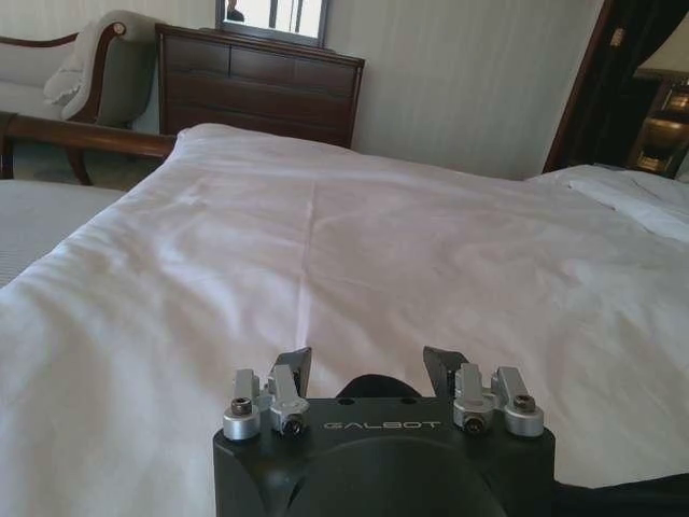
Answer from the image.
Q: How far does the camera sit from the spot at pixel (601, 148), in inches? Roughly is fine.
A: about 118 in
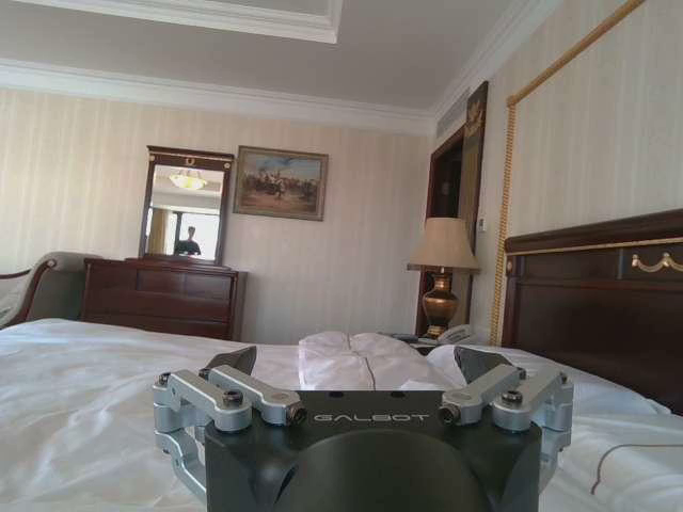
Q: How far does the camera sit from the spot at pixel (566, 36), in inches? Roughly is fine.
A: about 72 in
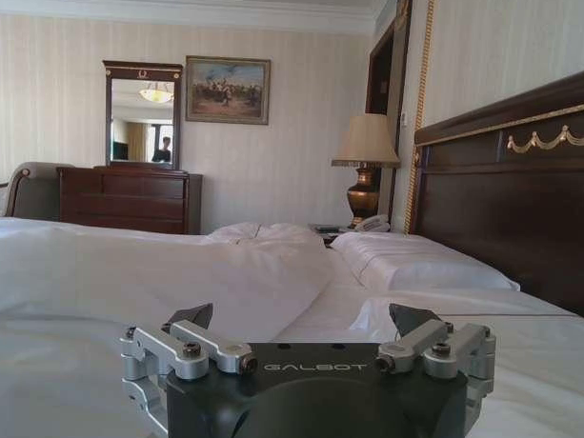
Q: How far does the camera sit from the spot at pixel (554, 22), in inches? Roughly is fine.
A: about 42 in
